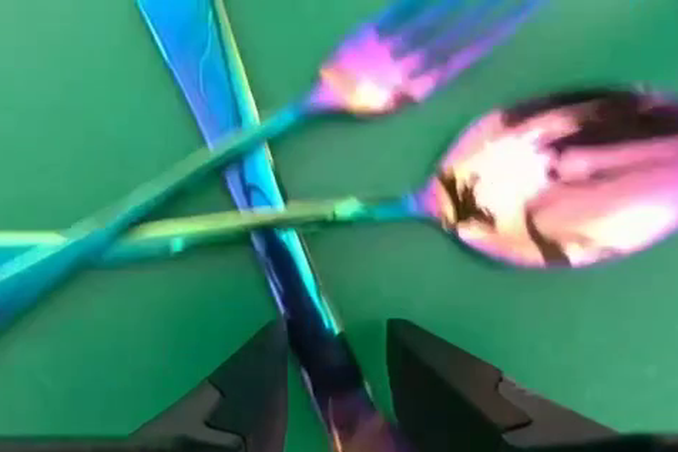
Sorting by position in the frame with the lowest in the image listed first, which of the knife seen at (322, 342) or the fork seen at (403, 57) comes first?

the knife

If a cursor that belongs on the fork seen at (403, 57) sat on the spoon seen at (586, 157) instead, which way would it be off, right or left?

right

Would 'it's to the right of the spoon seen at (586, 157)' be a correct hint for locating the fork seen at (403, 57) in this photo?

no

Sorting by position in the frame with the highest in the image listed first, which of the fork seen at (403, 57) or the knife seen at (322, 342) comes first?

the fork

